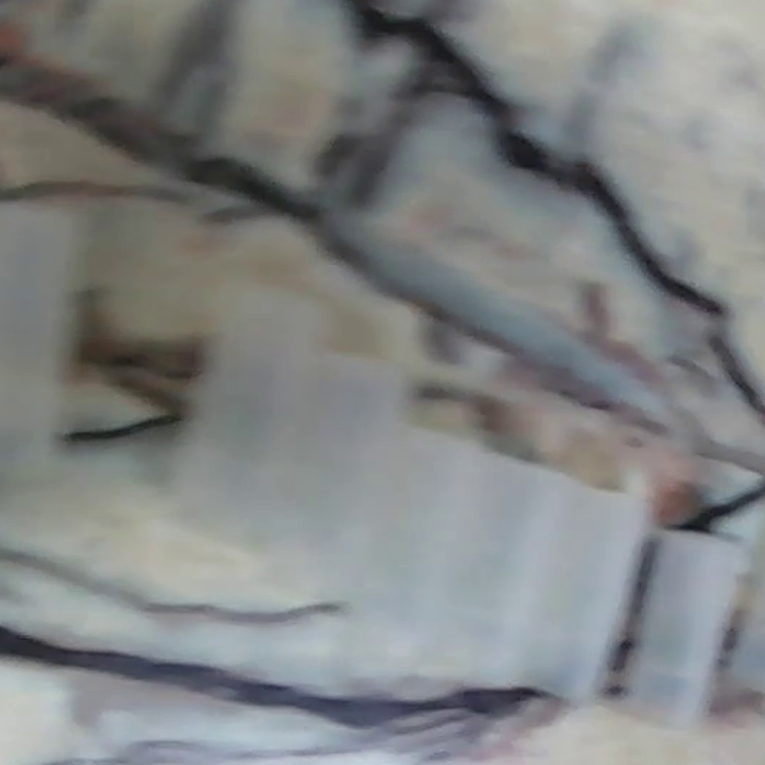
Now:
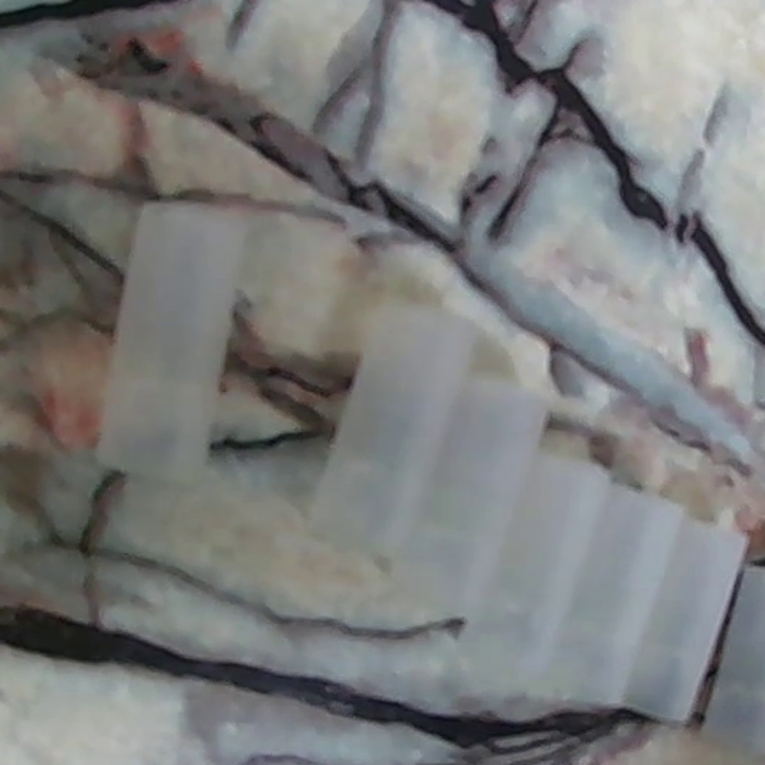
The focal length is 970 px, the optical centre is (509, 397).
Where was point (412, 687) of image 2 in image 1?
[298, 670]
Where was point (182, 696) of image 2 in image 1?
[63, 685]
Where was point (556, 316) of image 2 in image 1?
[430, 280]
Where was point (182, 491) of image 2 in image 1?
[44, 486]
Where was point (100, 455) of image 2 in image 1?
out of view
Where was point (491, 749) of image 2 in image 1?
[390, 730]
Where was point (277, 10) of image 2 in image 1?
out of view
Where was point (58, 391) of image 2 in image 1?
out of view
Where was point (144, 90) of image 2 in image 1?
out of view
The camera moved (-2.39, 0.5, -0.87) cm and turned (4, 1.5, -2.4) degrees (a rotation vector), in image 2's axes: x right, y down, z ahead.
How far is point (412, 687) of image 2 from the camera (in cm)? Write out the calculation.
In image 1: (298, 670)
Lens distortion: too large to triangulate
Depth ≈ 15.1 cm
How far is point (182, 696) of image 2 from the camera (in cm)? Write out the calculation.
In image 1: (63, 685)
Lens distortion: too large to triangulate
Depth ≈ 13.3 cm
